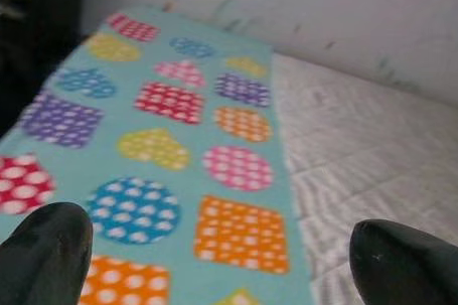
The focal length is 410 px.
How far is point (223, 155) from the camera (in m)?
0.743
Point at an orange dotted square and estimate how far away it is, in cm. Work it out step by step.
Pixel: (237, 234)
Edge pixels: (197, 225), (286, 243)
Span in pixels = sqrt((286 - 197)^2 + (243 - 225)^2) = 91 px
True span ≈ 13.3 cm
Depth = focal length * true span / span in pixels = 410 * 13.3 / 91 = 59.9 cm
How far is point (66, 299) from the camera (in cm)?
8.5
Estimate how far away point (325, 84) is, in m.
1.172
